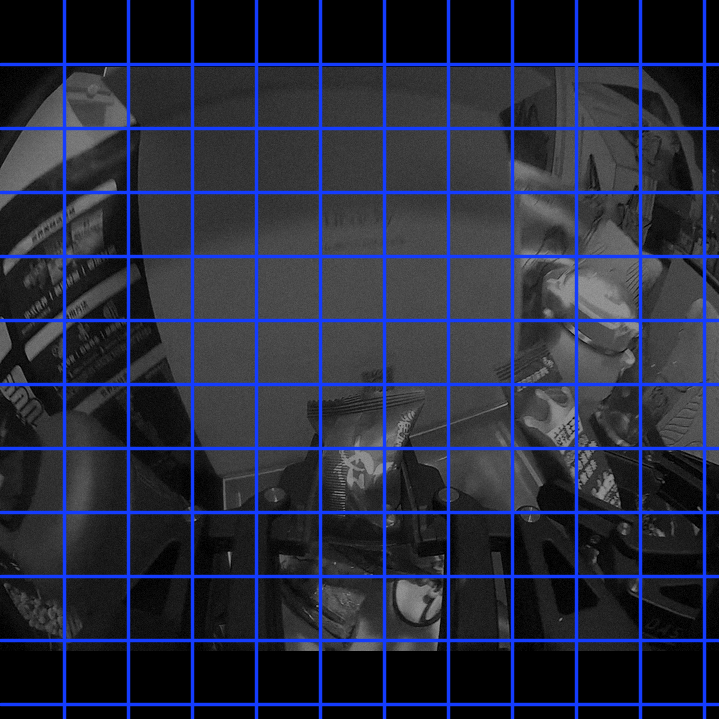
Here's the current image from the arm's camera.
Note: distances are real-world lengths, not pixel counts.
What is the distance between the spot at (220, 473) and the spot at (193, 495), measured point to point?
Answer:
2.2 in
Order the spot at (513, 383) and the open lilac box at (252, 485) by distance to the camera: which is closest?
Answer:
The spot at (513, 383)
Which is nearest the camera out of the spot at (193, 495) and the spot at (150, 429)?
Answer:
The spot at (150, 429)
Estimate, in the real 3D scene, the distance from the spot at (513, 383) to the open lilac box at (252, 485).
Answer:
6.4 in
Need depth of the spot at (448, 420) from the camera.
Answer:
7.2 in
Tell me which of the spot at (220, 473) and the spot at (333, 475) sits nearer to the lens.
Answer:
The spot at (333, 475)
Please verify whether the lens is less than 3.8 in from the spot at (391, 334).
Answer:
No
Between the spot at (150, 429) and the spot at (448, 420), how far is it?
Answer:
7.9 in
